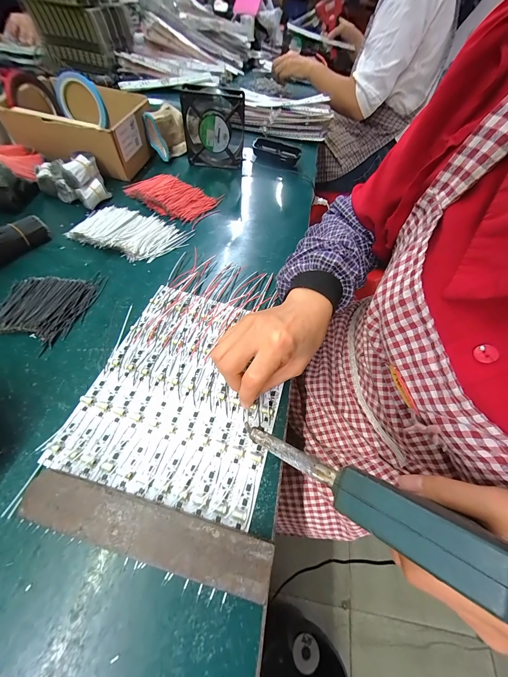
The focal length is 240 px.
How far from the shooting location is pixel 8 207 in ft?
1.33

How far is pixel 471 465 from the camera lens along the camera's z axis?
18.0 cm

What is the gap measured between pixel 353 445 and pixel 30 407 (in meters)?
0.37

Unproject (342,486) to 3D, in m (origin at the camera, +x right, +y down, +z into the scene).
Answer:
(0.056, 0.093, 0.150)

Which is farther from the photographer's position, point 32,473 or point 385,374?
point 385,374

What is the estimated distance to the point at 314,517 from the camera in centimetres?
32.7

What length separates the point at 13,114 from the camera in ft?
1.42

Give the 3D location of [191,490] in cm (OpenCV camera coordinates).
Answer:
(-5.5, 13.6, 21.3)

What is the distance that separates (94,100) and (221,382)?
0.76 m

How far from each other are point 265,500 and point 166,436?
0.11 metres

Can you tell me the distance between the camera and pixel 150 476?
21.5 cm

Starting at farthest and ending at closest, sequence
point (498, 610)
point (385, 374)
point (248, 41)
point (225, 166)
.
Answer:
point (248, 41), point (225, 166), point (385, 374), point (498, 610)

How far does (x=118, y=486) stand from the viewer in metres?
0.21

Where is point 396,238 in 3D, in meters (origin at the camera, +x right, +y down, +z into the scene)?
(0.152, -0.107, 0.254)

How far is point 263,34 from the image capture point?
40.04 inches

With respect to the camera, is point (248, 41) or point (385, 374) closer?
point (385, 374)

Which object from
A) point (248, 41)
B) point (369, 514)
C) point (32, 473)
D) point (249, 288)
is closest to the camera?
point (369, 514)

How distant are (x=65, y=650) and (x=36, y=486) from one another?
0.11 meters

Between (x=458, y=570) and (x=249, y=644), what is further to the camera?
(x=249, y=644)

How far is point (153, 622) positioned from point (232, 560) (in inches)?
2.59

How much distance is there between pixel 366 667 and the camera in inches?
25.28

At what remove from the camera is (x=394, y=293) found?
0.657 feet

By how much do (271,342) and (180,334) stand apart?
143mm
